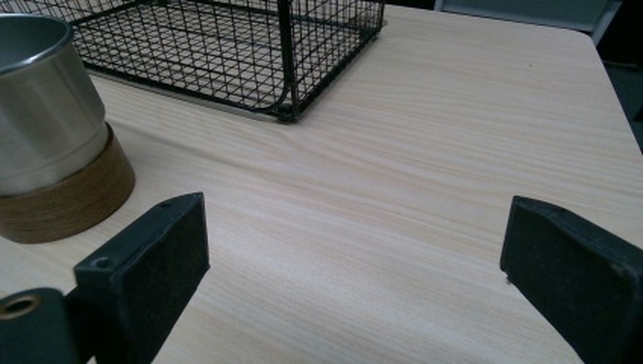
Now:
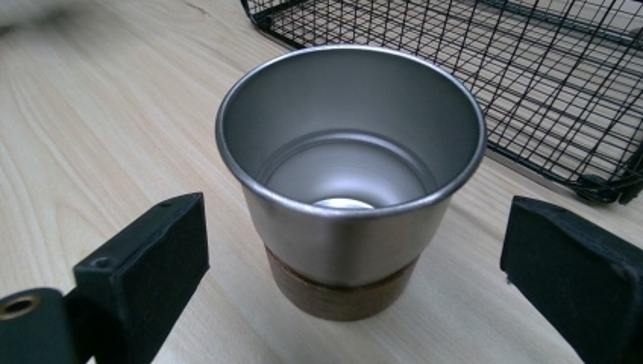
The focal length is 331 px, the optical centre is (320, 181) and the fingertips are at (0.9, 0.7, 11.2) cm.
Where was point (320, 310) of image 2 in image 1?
[26, 231]
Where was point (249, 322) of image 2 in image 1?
out of view
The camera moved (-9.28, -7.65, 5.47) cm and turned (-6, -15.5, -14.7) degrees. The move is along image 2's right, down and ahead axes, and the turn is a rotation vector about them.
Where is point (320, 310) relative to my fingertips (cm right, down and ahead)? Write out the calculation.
Same point in image 1: (26, 231)
Lens distortion: small
Without the rotation = (26, 231) rotated by (6, 15.5, 14.7) degrees = (159, 138)
Disparity in y = 138 - 310 = -172 px
Pixels from centre = 138 - 181 = -43 px
Depth = (focal length · move down - pixels from centre · move ahead) / disparity = (331 · (-7.65) - (-43) · 5.47) / (-172) = (-2532.15 - (-235.21)) / (-172) = -2296.94 / (-172) = 13.4 cm
Right of the camera = (x - centre x) · depth / focal length = (320 - 320) · 13.4 / 331 = 0.0 cm
Down from the camera = (y - centre y) · depth / focal length = (310 - 181) · 13.4 / 331 = 5.2 cm
From the fingertips = (right, down, depth) - fingertips = (0.0, 5.2, 13.4) - (0.9, 0.7, 11.2) = (-0.9, 4.5, 2.2) cm
Between the fingers? no
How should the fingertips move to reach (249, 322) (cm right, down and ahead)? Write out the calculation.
Same point in image 1: out of view, so can't triangulate
Depth by eye ≈ 14.0 cm
Right of the camera = (x - centre x) · depth / focal length = (249 - 320) · 14.0 / 331 = -3.0 cm
Down from the camera = (y - centre y) · depth / focal length = (322 - 181) · 14.0 / 331 = 6.0 cm
From the fingertips = (right, down, depth) - fingertips = (-3.0, 6.0, 14.0) - (0.9, 0.7, 11.2) = (-3.9, 5.3, 2.8) cm
Between the fingers? no
